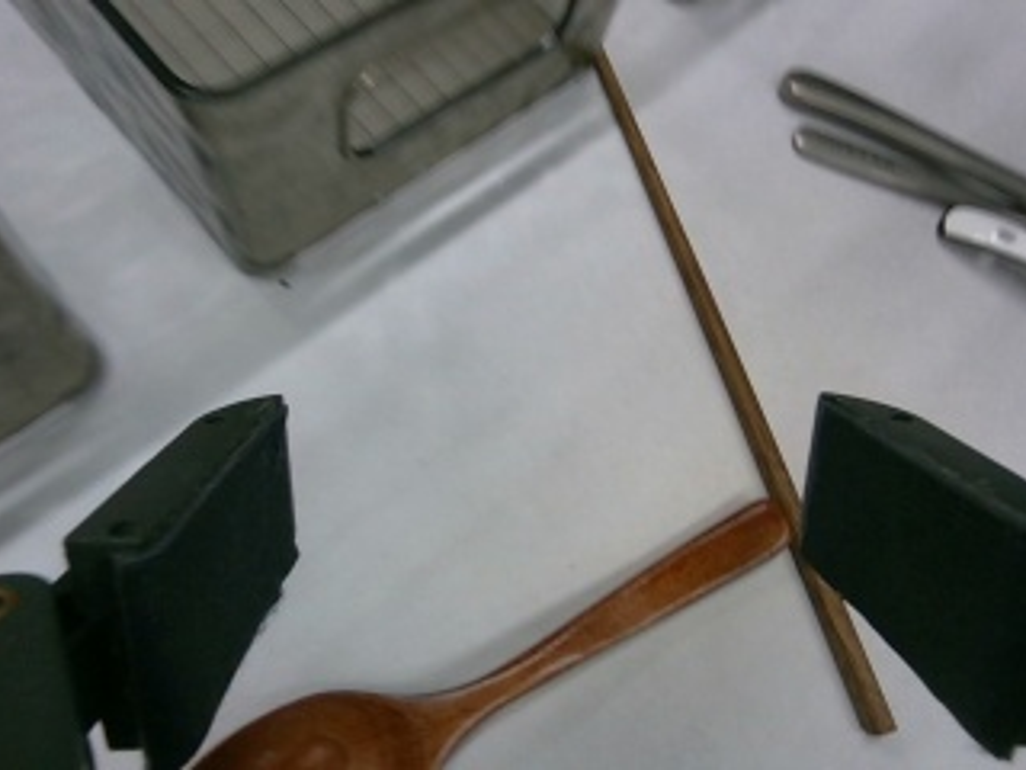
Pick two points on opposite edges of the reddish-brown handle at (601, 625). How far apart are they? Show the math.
True size: about 11.0 cm
Edge pixels: (442, 721), (783, 516)
Apparent size = sqrt((783 - 442)^2 + (721 - 516)^2) = 398 px
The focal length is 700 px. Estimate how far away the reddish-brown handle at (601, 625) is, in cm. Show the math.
Depth = focal length * true size / apparent size = 700 * 11.0 / 398 = 19.3 cm
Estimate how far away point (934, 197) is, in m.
0.258
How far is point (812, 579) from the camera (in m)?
0.201
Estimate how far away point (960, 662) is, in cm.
7.4
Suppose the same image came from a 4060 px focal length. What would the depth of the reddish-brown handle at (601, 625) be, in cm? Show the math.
Depth = focal length * true size / apparent size = 4060 * 11.0 / 398 = 112.2 cm
